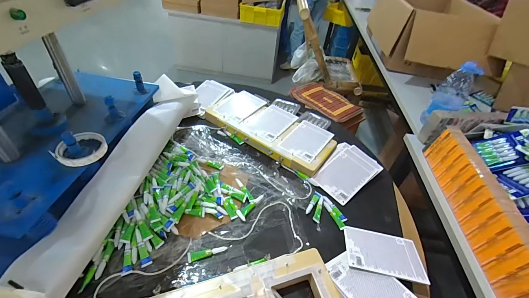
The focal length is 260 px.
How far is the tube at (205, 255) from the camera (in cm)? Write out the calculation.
Edge pixels: (187, 256), (227, 248)
True span ≈ 9.0 cm
Span in the image = √((227 - 187)² + (256 - 248)²) = 41 px
Depth = focal length · true span / span in the image = 260 · 9.0 / 41 = 57.1 cm
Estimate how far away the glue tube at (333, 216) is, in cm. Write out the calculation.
Edge pixels: (324, 200), (343, 229)
True span ≈ 8.8 cm
Span in the image = √((343 - 324)² + (229 - 200)²) = 35 px
Depth = focal length · true span / span in the image = 260 · 8.8 / 35 = 65.4 cm
